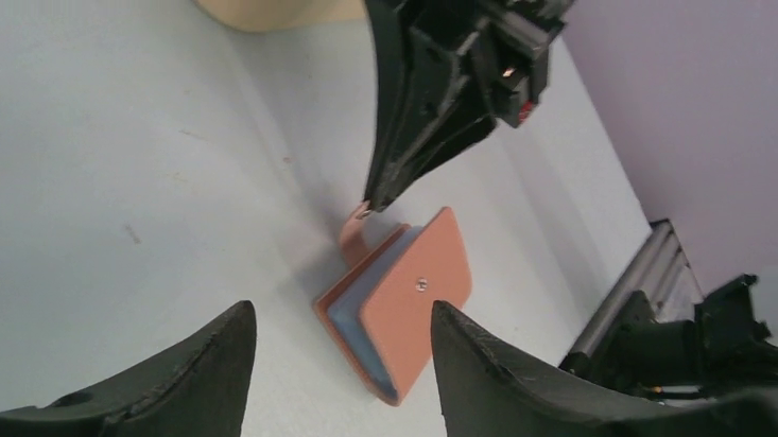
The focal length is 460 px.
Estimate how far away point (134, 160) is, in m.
0.226
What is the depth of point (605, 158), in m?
0.593
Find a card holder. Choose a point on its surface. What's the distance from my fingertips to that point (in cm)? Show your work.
Where the fingertips would meet: pixel (342, 310), depth ≈ 14.9 cm
Card holder: pixel (405, 275), depth ≈ 25.9 cm
Ahead = object depth - fingertip depth = 25.9 - 14.9 = 11.0 cm
Right of the fingertips ≈ 3.5 cm
Down from the fingertips ≈ -0.7 cm
Distance = √(ahead² + right² + down²) = √(11.0² + 3.5² + (-0.7)²) = 11.6 cm
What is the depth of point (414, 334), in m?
0.265
